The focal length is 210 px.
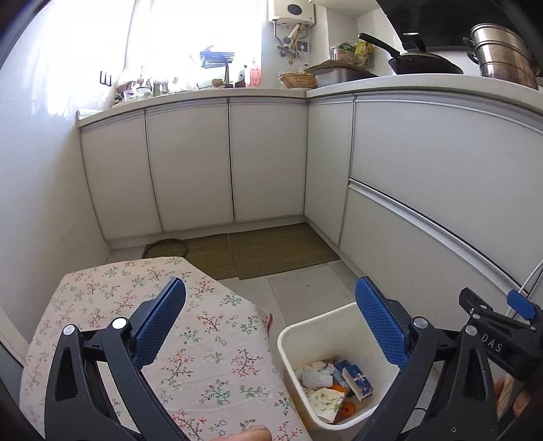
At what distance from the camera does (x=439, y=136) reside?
348 millimetres

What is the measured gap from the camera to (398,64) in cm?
50.5

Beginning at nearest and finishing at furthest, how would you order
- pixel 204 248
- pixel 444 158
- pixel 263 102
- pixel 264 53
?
pixel 444 158 < pixel 263 102 < pixel 204 248 < pixel 264 53

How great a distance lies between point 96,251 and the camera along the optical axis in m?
0.823

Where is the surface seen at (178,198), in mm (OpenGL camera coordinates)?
(-465, 116, -978)

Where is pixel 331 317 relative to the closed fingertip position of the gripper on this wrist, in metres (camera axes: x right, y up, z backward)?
(0.122, -0.158, -0.251)

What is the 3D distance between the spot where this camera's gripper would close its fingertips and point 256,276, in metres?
0.771

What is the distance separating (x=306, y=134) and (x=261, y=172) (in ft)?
1.019

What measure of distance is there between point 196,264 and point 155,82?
4.385 ft

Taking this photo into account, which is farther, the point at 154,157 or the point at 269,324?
the point at 154,157

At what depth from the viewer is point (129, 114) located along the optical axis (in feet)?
2.357

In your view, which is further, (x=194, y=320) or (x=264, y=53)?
(x=264, y=53)

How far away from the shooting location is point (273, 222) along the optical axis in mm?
1218

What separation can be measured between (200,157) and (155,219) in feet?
1.345

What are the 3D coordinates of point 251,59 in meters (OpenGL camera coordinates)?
(-0.147, 1.233, -1.240)

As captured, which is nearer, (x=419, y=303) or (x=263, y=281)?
(x=419, y=303)

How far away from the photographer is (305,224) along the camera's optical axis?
127.9 cm

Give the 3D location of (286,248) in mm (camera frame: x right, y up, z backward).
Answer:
(76, -134, -1059)

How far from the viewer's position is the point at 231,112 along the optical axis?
873mm

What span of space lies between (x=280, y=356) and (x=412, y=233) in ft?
1.523

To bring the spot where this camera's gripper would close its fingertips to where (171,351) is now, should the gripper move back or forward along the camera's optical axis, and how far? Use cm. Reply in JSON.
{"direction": "forward", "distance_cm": 16.2}

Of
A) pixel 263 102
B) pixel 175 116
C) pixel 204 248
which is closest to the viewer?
pixel 175 116

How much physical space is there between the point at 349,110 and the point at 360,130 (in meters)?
0.102

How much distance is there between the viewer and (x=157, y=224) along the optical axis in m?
0.999

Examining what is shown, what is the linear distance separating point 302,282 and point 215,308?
19.93 inches

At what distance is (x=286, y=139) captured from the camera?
1003 millimetres

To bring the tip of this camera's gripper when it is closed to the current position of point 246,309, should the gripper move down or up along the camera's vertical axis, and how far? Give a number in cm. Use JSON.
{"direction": "down", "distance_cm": 14.5}
